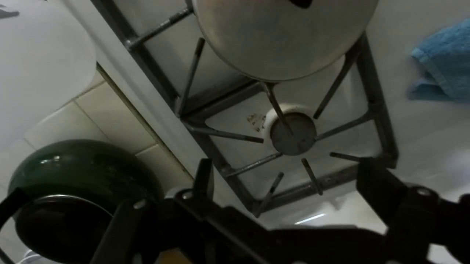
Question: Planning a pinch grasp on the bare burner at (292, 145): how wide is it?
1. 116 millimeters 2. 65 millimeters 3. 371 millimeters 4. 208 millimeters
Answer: 2

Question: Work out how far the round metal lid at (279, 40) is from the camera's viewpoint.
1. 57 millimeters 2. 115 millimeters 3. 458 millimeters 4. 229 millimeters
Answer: 4

